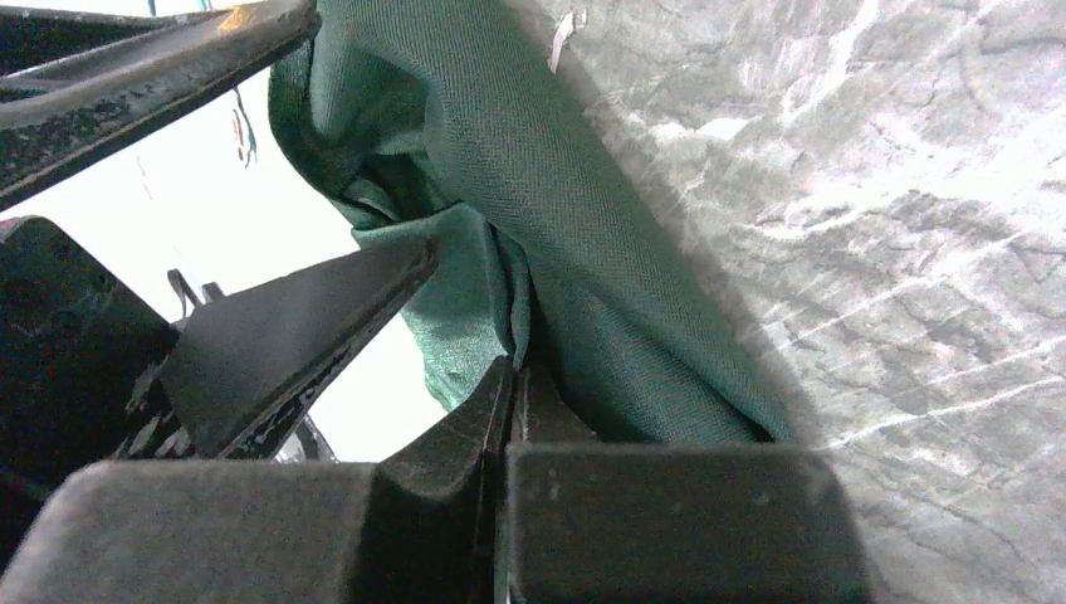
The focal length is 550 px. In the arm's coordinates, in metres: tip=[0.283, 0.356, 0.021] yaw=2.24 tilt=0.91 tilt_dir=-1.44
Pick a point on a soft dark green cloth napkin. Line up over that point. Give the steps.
Soft dark green cloth napkin: at (434, 132)
Spot straight below the gripper: (544, 357)
Offset right in the picture ≈ -0.007 m
Offset up in the picture ≈ 0.063 m
Picture right, in the arm's axes = (cos(yaw), sin(yaw)) = (cos(2.24), sin(2.24)) = (-0.620, 0.784)
Picture up, in the arm's axes = (-sin(yaw), cos(yaw)) = (-0.784, -0.620)
Move = offset right × picture right + offset up × picture up = -0.007 × (-0.620, 0.784) + 0.063 × (-0.784, -0.620) = (-0.045, -0.045) m
Goal = tip + move = (0.283, 0.356) + (-0.045, -0.045) = (0.238, 0.311) m
Length of the move = √((-0.045)² + (-0.045)²) = 0.064 m
Lined up before the move (within 0.02 m)? 0.064 ≥ 0.02, so no
